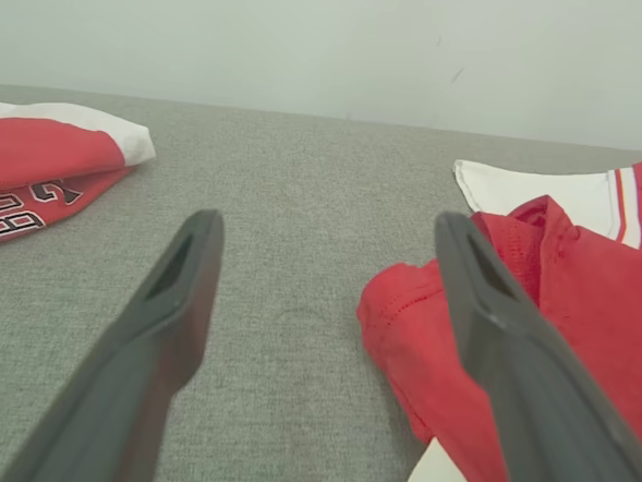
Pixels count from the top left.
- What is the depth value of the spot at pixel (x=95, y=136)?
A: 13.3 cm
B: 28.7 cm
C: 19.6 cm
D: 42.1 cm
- B
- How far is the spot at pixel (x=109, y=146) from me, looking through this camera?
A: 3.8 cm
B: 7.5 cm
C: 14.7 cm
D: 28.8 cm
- D
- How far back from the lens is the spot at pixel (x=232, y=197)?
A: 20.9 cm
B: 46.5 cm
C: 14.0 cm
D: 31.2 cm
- D
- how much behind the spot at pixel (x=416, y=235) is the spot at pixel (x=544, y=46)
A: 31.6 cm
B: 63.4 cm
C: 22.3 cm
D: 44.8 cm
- A
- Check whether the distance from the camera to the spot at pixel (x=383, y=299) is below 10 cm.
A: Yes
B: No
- B
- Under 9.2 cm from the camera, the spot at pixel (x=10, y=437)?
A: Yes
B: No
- B
